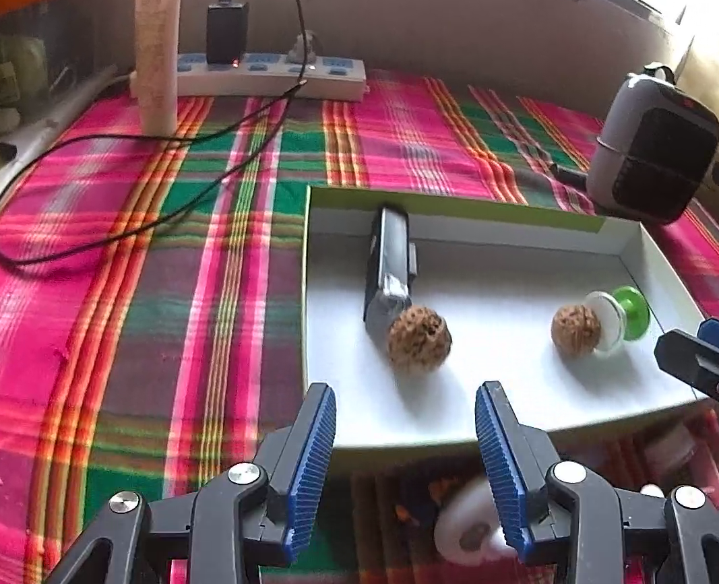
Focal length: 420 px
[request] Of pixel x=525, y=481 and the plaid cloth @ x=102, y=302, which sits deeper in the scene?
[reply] The plaid cloth @ x=102, y=302, by depth.
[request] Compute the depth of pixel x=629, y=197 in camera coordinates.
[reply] Roughly 11.8 inches.
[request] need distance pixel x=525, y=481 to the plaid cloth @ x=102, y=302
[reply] I'd say 8.4 inches.
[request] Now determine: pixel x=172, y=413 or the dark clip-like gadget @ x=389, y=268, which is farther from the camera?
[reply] The dark clip-like gadget @ x=389, y=268, by depth.
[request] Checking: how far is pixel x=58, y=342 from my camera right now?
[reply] I'd estimate 6.8 inches.
